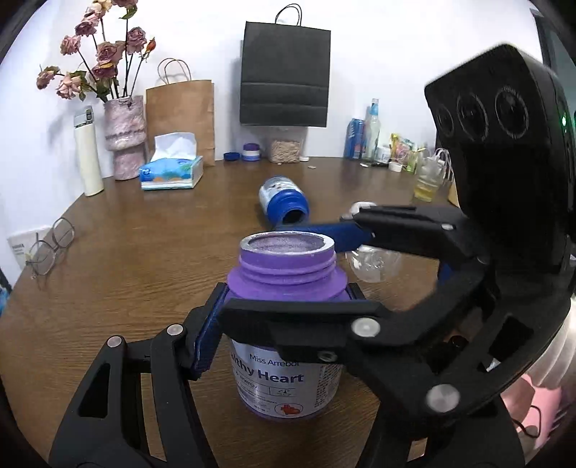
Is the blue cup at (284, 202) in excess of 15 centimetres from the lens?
yes
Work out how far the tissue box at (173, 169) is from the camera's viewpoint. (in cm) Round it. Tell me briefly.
From where the picture was taken, the tissue box at (173, 169) is about 42 centimetres away.
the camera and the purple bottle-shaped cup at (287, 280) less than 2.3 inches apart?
no
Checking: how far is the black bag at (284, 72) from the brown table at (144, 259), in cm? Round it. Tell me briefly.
distance from the black bag at (284, 72) to the brown table at (144, 259) is roughly 56 centimetres
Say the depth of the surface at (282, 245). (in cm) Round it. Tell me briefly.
Looking through the camera, the surface at (282, 245) is about 11 centimetres away.
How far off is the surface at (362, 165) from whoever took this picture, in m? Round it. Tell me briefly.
The camera is separated from the surface at (362, 165) by 0.74 metres.
